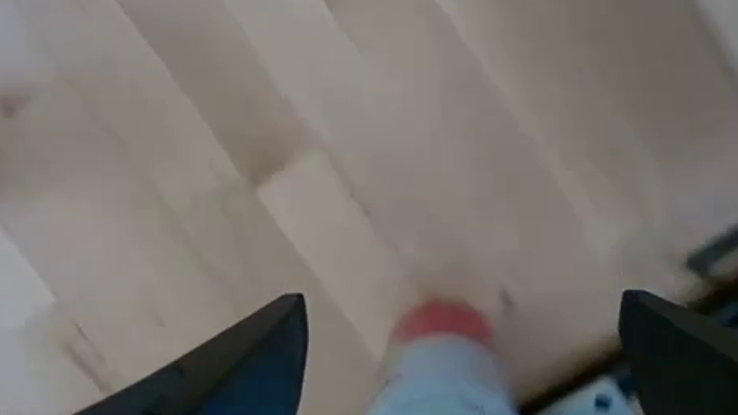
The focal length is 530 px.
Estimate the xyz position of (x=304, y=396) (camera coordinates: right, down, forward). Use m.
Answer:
(-0.037, 0.110, 0.310)

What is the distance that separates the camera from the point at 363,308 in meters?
0.297

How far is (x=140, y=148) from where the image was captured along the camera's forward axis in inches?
12.13

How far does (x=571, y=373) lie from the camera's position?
0.921 feet

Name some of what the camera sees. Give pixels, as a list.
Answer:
- red band (442, 321)

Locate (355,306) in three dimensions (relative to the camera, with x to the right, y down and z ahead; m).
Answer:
(-0.007, 0.056, 0.298)

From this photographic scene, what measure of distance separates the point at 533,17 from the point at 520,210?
0.097 metres

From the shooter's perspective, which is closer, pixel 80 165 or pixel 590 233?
pixel 590 233

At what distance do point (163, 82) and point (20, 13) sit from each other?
0.286 ft

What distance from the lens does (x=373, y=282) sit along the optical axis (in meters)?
0.294

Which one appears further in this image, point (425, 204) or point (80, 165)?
point (80, 165)

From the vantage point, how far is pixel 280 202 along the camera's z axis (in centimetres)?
29.8

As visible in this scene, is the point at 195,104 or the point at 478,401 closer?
the point at 478,401

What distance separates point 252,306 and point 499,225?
147 mm

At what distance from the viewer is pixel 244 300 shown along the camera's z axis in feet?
1.013

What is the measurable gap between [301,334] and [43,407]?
325 mm

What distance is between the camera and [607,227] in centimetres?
26.9

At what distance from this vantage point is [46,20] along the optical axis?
0.308 m
